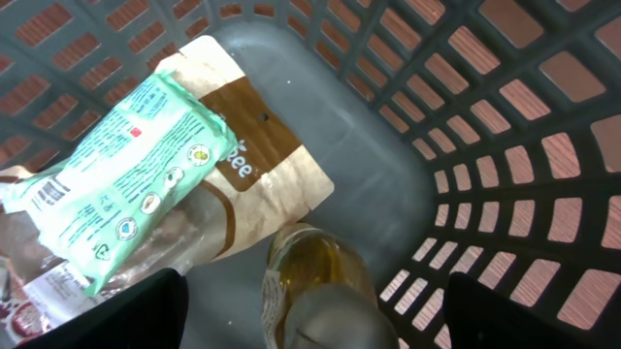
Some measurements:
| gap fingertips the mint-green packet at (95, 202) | 14.5 cm |
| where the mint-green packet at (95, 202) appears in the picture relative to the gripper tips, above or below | above |
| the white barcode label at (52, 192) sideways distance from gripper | left 14.3 cm |
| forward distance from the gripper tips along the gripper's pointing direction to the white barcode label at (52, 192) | 8.1 cm |
